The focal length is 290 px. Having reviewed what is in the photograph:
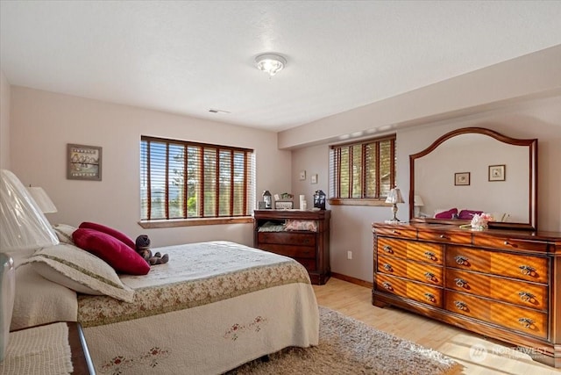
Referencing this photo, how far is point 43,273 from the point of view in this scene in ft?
4.88

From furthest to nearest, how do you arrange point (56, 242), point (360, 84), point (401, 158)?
1. point (401, 158)
2. point (360, 84)
3. point (56, 242)

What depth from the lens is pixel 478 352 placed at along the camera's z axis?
7.59 feet

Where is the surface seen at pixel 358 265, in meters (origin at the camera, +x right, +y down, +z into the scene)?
(1.11, 1.10, 4.12)

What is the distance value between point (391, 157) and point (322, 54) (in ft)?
6.56

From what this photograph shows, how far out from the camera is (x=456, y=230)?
2.66m

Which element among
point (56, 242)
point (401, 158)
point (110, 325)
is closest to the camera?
point (56, 242)

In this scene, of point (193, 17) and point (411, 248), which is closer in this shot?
point (193, 17)

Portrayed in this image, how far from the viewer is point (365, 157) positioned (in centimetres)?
415

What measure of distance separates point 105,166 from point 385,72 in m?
3.23

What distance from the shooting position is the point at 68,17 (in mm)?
1824

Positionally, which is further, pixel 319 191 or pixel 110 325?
pixel 319 191

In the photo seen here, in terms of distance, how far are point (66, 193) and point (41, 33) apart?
1.81 metres

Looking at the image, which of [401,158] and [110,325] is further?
[401,158]

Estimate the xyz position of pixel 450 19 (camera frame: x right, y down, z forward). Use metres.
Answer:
(1.07, -1.06, 1.84)

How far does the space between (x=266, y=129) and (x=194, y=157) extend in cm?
130

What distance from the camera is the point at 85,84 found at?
2938 millimetres

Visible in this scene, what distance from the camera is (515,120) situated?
107 inches

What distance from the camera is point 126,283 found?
5.90 feet

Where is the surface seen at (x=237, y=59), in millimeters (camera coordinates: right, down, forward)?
(-347, -1044, 2385)

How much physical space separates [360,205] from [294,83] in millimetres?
2040

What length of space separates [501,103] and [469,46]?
2.46 ft

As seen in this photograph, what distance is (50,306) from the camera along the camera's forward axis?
4.51 feet
